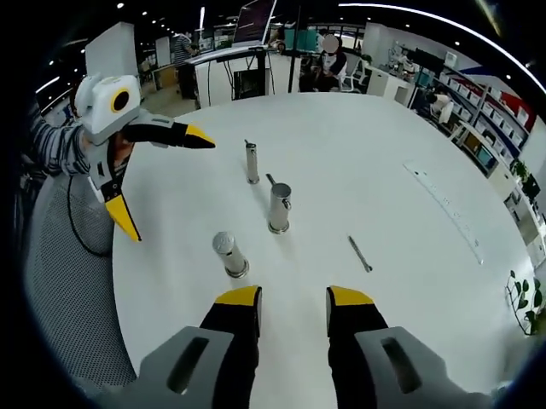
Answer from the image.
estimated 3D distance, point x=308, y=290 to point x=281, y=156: 22.3 cm
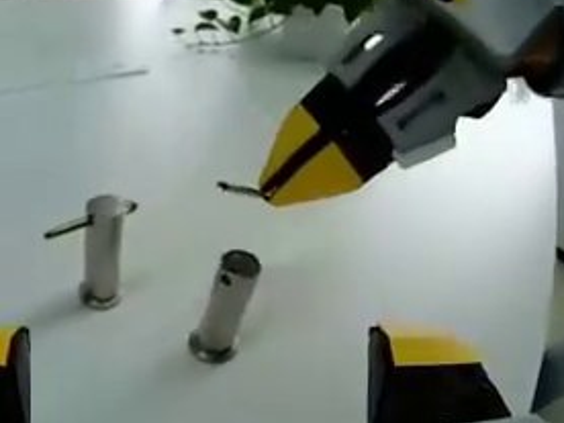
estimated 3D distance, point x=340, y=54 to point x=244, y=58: 58.3 cm
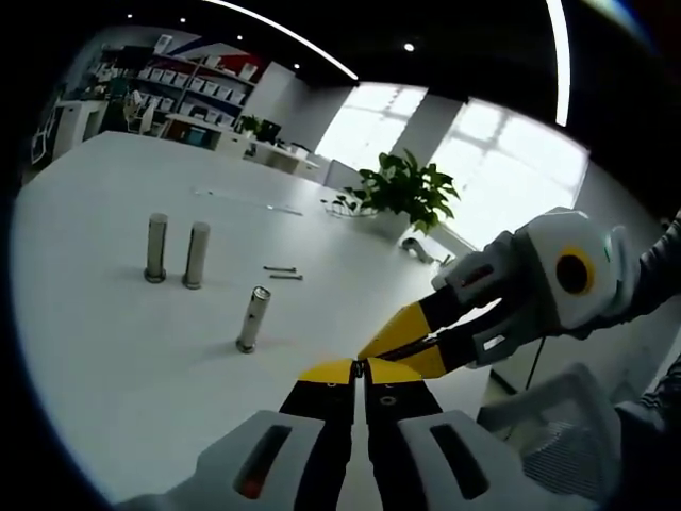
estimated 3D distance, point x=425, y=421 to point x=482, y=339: 8.5 cm
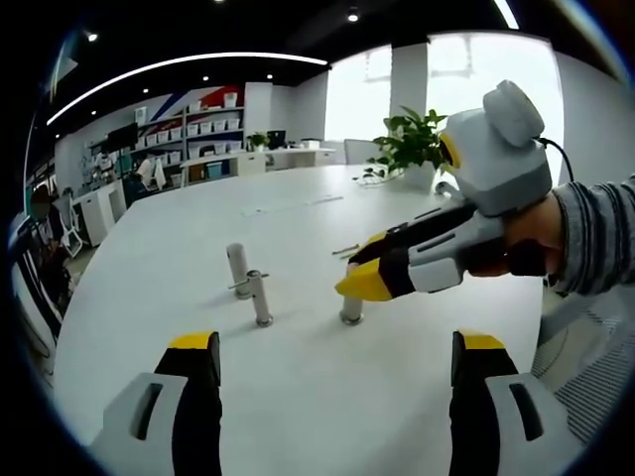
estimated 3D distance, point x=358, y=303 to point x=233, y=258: 13.7 cm
